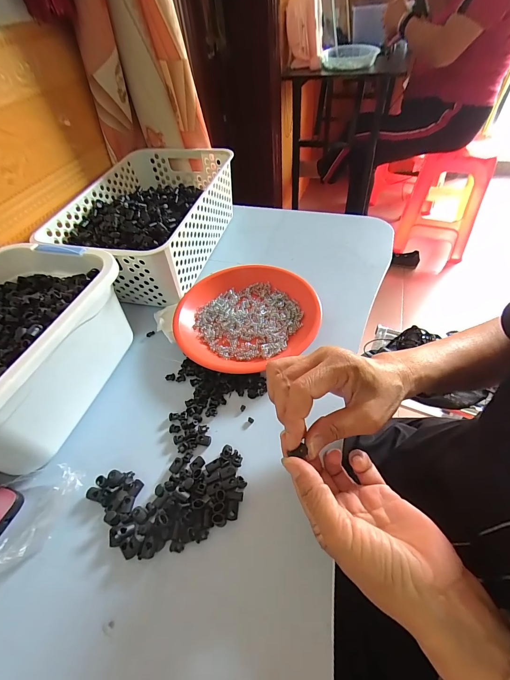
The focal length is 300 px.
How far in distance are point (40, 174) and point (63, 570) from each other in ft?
1.596

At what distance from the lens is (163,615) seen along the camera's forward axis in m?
0.232

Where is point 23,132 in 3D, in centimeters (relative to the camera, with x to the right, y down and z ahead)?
(-30.4, -27.3, 40.2)

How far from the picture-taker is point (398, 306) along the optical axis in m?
1.500

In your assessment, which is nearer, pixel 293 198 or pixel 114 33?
pixel 114 33

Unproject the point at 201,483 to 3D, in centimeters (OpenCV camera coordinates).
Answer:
(-5.1, 13.7, 28.7)

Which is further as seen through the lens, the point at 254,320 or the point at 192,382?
the point at 254,320

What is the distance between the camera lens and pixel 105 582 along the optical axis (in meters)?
0.246

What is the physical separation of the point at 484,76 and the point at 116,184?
1.250 meters

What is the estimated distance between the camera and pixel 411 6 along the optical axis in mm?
963

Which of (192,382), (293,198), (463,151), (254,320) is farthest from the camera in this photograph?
(293,198)

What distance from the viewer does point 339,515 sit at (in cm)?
19.8

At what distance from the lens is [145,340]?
0.427 metres

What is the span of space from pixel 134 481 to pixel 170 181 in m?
0.544

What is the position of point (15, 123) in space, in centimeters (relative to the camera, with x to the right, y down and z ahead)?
(-30.7, -27.8, 39.2)

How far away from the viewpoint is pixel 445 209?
5.104 feet

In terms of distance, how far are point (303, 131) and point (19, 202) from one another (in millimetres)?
1258

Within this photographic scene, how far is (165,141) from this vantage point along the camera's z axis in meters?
0.556

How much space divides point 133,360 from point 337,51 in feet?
4.900

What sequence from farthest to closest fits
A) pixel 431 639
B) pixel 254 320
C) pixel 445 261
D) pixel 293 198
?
pixel 293 198, pixel 445 261, pixel 254 320, pixel 431 639

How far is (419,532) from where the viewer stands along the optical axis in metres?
0.200

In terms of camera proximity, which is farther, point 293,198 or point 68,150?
point 293,198

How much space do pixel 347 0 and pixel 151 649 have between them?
203.0 cm
